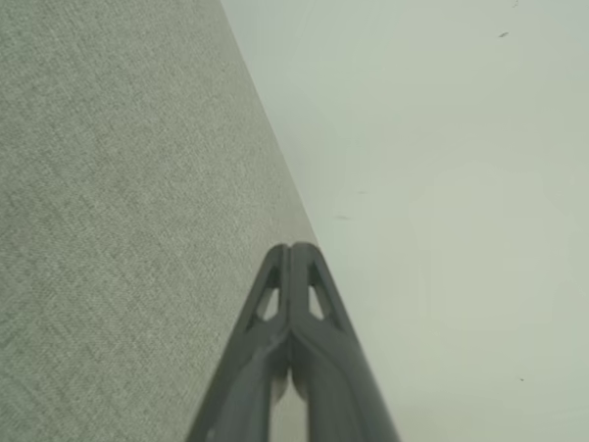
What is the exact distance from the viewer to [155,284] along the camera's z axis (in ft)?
0.731

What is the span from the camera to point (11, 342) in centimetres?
14.9

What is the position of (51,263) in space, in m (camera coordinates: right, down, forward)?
(-0.089, 0.015, 0.171)

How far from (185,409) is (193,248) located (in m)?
0.085

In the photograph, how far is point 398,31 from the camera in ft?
1.544

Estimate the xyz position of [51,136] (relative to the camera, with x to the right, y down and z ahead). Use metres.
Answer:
(-0.097, -0.034, 0.189)

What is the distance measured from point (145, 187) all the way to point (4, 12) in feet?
0.301

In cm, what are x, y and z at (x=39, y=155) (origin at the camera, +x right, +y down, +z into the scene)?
(-9.8, -2.5, 18.0)

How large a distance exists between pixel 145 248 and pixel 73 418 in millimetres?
84

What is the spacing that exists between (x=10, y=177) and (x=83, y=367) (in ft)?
0.242

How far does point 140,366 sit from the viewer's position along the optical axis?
0.653 ft

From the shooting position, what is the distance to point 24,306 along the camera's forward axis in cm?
15.6

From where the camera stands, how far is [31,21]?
0.196 metres

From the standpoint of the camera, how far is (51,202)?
7.04 inches

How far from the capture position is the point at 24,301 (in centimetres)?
15.7

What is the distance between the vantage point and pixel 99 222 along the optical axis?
20.0 cm

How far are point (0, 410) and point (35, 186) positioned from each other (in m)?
0.079
